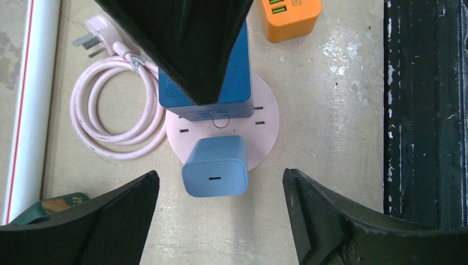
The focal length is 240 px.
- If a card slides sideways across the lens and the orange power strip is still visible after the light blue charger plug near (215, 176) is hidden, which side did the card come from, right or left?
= left
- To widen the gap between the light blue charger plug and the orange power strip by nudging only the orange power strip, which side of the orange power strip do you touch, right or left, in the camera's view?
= left
